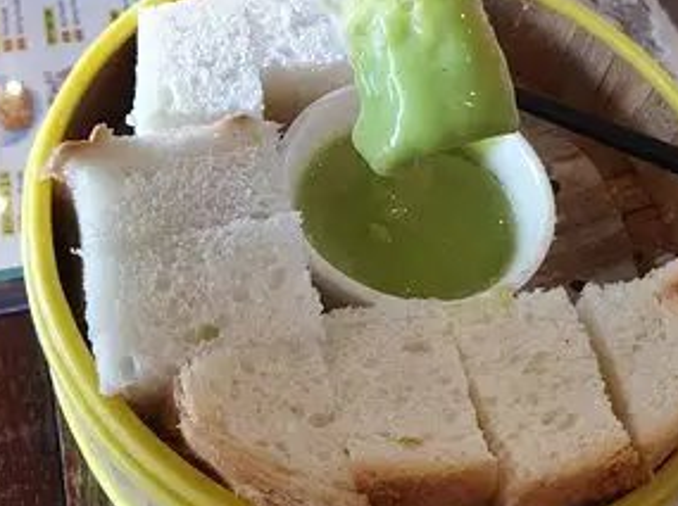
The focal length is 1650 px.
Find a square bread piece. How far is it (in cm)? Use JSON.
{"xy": [407, 419], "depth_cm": 35.0}
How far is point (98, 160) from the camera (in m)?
0.368
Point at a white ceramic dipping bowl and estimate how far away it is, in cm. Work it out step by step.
Location: (486, 153)
Edge pixels: (284, 162), (555, 219)
Size in the image = √((555 − 284)² + (219 − 162)²) = 277 px
Physical size ≈ 6.8 cm
Depth = focal length × physical size ÷ size in the image = 1650 × 6.8 ÷ 277 = 40.5 cm
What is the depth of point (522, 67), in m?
0.451
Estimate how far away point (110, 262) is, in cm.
35.6
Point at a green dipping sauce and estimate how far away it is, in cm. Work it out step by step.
Location: (407, 222)
Edge pixels: (298, 195), (512, 248)
Size in the image = √((512 − 298)² + (248 − 195)²) = 220 px
Physical size ≈ 5.3 cm
Depth = focal length × physical size ÷ size in the image = 1650 × 5.3 ÷ 220 = 39.8 cm
